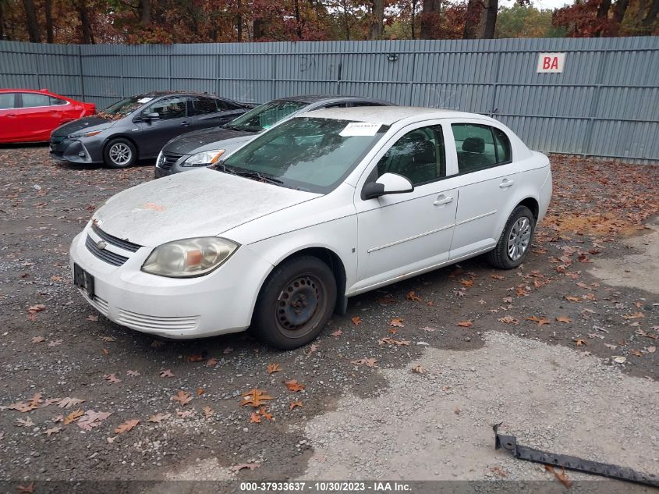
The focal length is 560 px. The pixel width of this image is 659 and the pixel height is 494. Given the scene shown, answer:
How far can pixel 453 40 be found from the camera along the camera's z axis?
14.3 metres

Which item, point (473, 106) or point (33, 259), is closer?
point (33, 259)

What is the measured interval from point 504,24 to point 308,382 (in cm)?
4359

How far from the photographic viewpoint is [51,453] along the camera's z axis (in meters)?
3.08

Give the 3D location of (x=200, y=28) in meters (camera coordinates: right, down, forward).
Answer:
(-6.23, -10.51, 26.97)

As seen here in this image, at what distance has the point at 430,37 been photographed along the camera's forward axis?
24.9 m

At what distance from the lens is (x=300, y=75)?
16.7 meters

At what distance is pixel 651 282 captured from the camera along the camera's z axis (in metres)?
5.91

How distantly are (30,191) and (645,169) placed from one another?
12403 millimetres

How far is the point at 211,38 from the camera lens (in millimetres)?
29984

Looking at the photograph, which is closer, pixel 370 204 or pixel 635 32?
pixel 370 204

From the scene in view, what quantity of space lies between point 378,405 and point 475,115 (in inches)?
129

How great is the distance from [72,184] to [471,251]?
7.49 meters

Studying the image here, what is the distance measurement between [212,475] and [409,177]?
288 cm

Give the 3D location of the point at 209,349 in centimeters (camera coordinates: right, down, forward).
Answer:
(-91, 77, 423)

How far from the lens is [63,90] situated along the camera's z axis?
2056 centimetres

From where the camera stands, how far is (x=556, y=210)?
8.96 m

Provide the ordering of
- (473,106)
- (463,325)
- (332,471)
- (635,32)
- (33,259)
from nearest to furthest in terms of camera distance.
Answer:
1. (332,471)
2. (463,325)
3. (33,259)
4. (473,106)
5. (635,32)

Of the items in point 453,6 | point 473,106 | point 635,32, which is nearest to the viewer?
point 473,106

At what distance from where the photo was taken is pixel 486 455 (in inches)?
125

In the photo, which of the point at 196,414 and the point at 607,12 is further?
the point at 607,12

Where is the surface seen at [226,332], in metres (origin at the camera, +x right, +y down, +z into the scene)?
(-0.70, 0.58, 3.83)

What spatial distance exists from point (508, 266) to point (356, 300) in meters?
1.94
